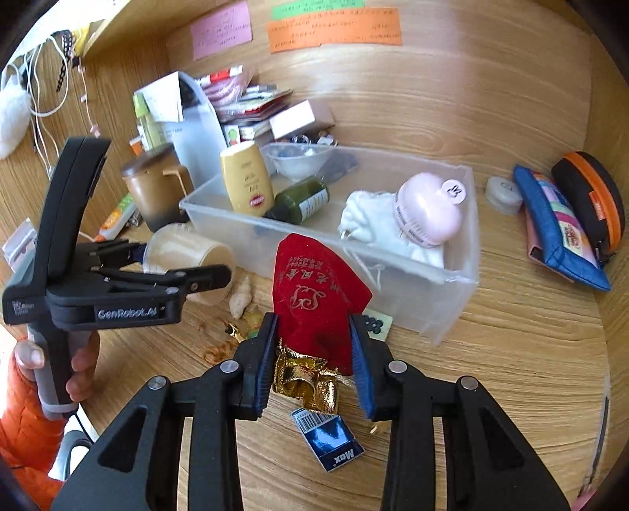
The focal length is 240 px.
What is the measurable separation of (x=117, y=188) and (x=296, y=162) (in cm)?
35.6

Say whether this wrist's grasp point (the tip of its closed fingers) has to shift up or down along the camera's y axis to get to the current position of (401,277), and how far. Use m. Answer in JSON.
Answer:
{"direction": "up", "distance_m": 0.027}

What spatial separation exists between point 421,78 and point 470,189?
0.207m

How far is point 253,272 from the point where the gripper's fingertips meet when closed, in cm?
12.2

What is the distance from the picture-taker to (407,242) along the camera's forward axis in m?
0.181

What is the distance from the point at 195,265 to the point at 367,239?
138 mm

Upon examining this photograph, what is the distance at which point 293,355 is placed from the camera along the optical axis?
3.69 inches

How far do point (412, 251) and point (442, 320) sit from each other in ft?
0.206

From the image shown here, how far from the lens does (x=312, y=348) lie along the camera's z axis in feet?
0.308

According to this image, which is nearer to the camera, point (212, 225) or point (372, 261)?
point (372, 261)

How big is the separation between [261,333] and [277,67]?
40.3 centimetres

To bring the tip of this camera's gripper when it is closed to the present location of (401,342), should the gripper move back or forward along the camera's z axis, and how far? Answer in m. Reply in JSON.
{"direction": "forward", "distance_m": 0.036}

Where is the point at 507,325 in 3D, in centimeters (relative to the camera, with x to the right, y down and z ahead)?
(17.1, 5.6, 15.4)

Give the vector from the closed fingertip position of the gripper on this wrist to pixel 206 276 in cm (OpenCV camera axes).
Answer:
(-7.3, -2.6, 2.8)

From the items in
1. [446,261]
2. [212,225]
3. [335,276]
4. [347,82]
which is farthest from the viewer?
[347,82]

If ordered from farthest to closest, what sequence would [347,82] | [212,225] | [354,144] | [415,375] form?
1. [354,144]
2. [347,82]
3. [212,225]
4. [415,375]

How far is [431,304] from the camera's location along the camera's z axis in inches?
5.29

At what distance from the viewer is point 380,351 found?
8.6 centimetres

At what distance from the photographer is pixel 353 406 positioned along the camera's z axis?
0.137 metres

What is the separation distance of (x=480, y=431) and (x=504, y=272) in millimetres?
217

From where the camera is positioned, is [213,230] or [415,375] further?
[213,230]

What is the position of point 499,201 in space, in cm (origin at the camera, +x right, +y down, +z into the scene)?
(26.2, -8.2, 25.5)

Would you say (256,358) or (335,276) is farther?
(335,276)

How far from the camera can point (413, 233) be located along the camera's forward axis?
17.9cm

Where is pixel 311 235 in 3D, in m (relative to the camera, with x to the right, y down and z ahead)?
(0.001, -0.015, 0.147)

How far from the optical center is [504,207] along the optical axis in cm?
25.3

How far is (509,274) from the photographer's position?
19.0 centimetres
